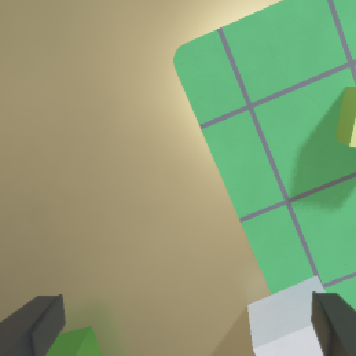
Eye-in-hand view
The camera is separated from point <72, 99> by 24.8 centimetres.
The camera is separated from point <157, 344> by 27.4 centimetres.
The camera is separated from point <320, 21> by 22.5 centimetres.
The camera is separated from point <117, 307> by 27.2 centimetres.
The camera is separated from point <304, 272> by 25.5 centimetres.
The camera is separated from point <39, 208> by 26.3 centimetres.
